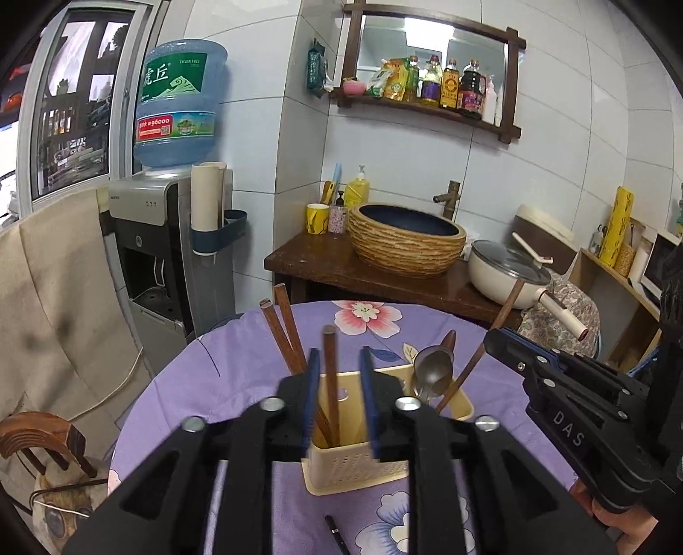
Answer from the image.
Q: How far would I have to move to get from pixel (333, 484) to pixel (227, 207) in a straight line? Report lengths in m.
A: 0.79 m
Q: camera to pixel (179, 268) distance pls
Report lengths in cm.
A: 61 cm
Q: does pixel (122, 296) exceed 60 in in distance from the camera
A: No
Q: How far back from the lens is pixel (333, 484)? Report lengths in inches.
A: 9 in
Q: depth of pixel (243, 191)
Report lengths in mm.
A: 741 mm
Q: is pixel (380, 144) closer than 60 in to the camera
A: Yes
